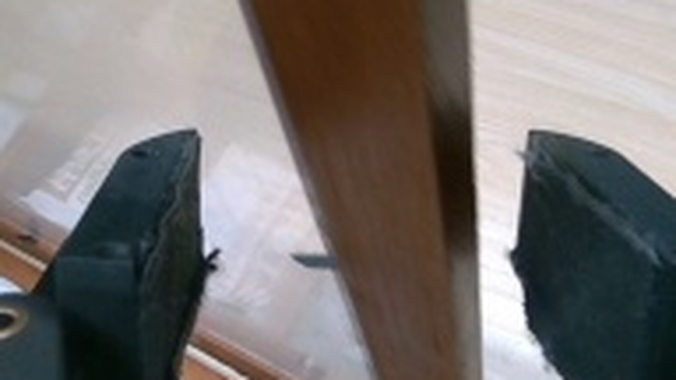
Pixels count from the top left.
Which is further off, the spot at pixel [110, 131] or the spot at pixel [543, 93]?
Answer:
The spot at pixel [543, 93]
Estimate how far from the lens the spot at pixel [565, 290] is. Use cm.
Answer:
8.7 cm
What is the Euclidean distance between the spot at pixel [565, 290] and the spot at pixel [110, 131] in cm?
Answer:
7.9 cm
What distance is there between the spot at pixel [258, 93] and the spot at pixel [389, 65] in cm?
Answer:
2.0 cm
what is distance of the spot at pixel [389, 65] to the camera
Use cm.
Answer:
6.4 cm
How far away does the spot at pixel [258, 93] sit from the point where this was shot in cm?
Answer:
7.9 cm
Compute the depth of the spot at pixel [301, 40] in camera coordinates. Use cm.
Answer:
6.7 cm
